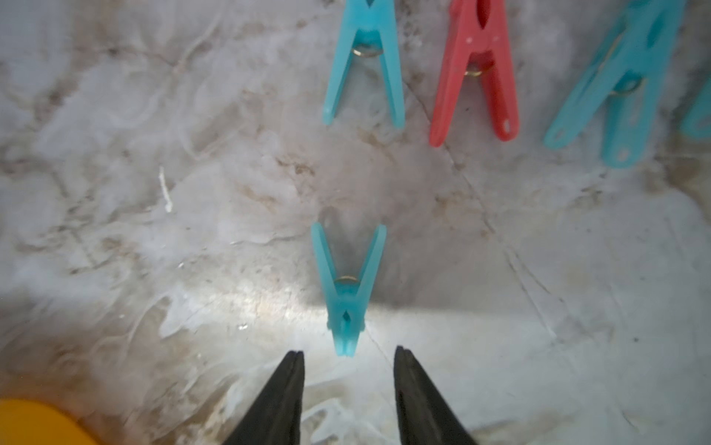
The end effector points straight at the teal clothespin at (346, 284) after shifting 0.3 centimeters left and 1.6 centimeters up.
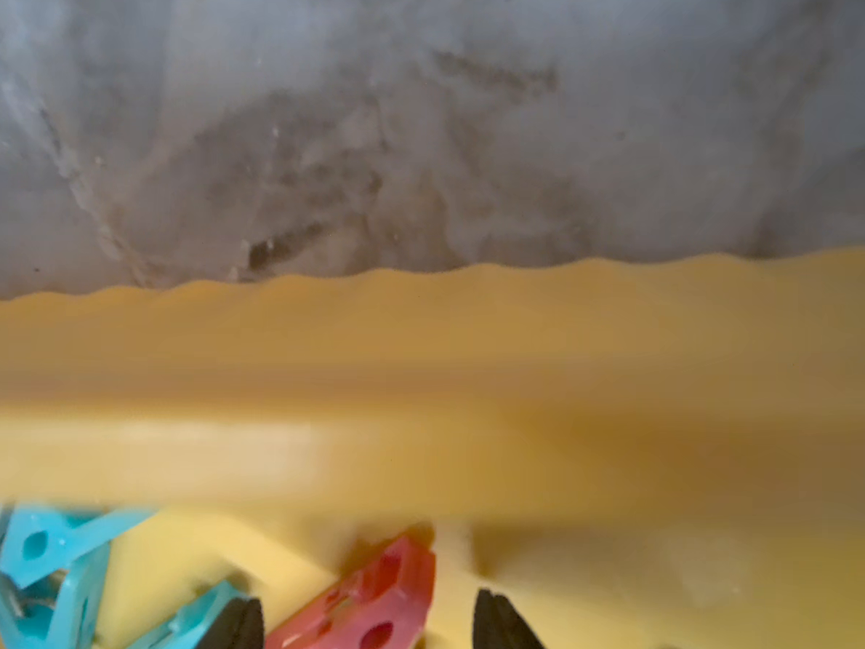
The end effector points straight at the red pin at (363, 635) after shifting 0.2 centimeters left and 0.3 centimeters down.
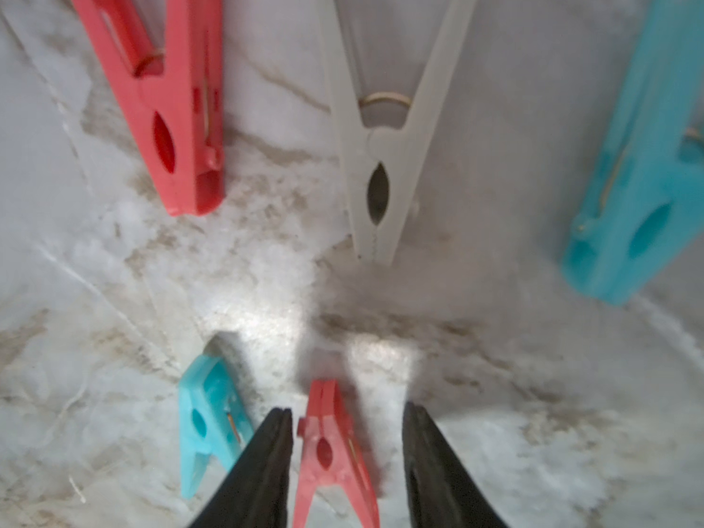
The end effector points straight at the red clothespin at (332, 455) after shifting 0.6 centimeters left and 1.1 centimeters down.
